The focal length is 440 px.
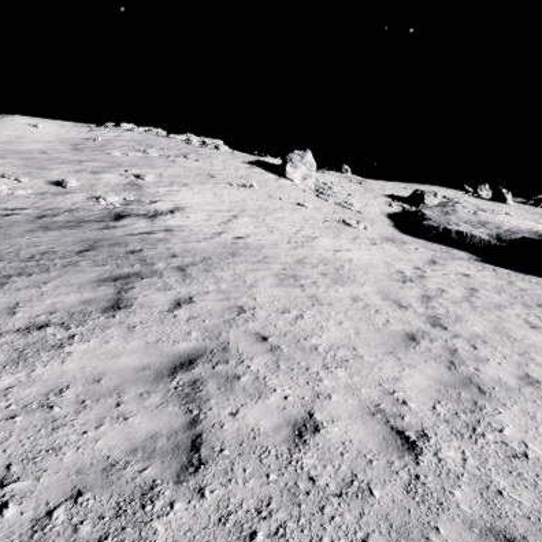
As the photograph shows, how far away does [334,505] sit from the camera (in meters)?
3.83

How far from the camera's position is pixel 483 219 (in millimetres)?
32855

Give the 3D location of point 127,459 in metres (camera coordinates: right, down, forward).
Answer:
(-1.25, 1.62, 4.18)

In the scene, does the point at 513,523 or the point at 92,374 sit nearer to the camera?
the point at 513,523

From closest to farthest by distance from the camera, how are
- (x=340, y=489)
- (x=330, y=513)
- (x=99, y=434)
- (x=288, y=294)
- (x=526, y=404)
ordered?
(x=330, y=513), (x=340, y=489), (x=99, y=434), (x=526, y=404), (x=288, y=294)

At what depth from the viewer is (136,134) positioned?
46.3 m

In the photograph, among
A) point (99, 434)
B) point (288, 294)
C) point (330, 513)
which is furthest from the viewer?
point (288, 294)

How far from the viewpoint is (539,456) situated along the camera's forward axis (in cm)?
479

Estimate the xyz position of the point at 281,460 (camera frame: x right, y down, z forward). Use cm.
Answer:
(11, 171, 431)

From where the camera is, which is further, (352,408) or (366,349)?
(366,349)

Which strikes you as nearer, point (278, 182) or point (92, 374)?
point (92, 374)

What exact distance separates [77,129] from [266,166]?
2048cm

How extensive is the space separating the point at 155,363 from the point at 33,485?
7.27ft

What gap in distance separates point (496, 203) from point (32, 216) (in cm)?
6761

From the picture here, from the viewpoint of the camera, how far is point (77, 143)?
38.8m

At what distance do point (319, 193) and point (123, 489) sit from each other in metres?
34.4

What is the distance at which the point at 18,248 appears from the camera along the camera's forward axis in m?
11.1

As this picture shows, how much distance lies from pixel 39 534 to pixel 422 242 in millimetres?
27672

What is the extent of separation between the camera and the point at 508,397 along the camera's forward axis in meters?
6.12

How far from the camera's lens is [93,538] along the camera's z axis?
3.39 metres

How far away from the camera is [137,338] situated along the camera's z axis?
6607 mm

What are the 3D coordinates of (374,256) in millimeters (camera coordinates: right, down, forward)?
(4316, -664, 18126)

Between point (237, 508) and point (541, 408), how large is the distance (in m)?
4.39
